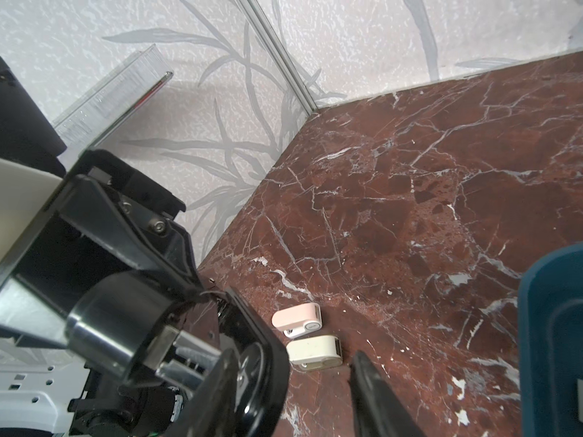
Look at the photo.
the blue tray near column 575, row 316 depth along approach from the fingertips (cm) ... 8.6
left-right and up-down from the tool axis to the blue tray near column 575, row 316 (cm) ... right 24.1 / down 7.3
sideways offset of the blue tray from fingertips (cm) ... right 24.1
